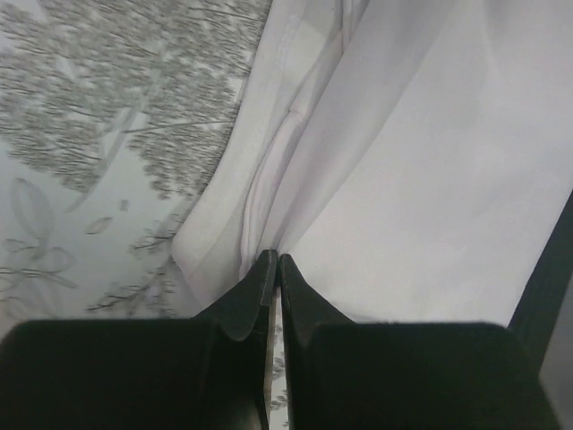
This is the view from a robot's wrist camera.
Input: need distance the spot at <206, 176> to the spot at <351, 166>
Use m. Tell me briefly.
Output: Roughly 0.073 m in a straight line.
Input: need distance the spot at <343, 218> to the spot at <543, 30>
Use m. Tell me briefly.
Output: Roughly 0.189 m in a straight line.
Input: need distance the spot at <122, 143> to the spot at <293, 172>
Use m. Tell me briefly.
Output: Roughly 0.071 m in a straight line.
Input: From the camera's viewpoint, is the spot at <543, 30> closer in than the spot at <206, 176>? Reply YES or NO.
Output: NO
